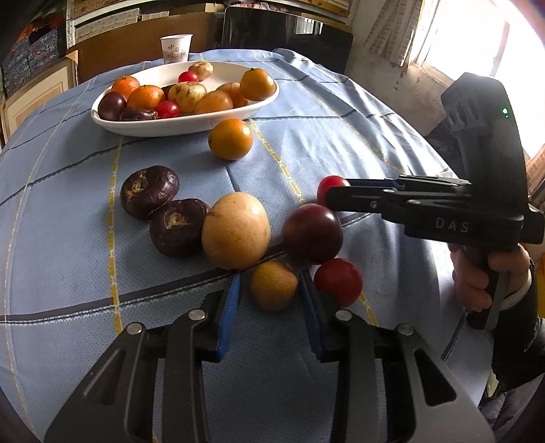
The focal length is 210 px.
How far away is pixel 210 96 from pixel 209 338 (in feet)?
0.658

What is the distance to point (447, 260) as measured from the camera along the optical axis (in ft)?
0.551

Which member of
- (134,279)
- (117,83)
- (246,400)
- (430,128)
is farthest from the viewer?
(430,128)

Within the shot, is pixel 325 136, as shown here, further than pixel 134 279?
Yes

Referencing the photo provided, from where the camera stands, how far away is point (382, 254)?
158 mm

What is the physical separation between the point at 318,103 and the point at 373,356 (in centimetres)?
36.4

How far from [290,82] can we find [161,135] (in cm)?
31.0

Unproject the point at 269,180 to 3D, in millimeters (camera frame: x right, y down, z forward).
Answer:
(0, -39, 181)

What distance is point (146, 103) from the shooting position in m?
0.169

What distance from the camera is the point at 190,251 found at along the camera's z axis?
11.7cm

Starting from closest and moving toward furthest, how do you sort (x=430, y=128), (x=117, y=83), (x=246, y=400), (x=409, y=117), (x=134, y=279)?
(x=246, y=400) < (x=134, y=279) < (x=117, y=83) < (x=430, y=128) < (x=409, y=117)

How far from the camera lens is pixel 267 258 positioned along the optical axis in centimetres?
14.0

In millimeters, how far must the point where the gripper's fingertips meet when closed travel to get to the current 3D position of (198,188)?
91

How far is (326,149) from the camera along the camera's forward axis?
229 millimetres

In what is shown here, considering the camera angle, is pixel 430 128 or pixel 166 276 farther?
pixel 430 128

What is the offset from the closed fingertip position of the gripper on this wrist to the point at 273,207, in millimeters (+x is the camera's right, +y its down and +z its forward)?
(3, -49, 36)

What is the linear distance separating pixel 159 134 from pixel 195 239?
12.2cm

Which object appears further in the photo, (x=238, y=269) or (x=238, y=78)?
(x=238, y=78)

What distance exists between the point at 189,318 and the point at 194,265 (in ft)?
0.190

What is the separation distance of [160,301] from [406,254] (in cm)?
20.0

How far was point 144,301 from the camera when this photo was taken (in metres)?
0.107

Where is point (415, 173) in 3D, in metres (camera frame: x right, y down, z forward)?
(0.217, -0.076, 0.250)

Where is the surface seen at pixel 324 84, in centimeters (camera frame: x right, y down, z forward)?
(12.3, -31.6, 38.4)

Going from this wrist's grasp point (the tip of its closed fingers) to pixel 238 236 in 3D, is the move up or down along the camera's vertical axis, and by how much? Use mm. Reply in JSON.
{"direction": "up", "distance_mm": 29}

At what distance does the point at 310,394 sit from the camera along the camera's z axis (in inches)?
3.54

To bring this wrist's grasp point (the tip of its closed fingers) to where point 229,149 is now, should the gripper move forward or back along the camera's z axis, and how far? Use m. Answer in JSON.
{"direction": "forward", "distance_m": 0.034}

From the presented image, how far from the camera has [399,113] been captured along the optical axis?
3.706 ft
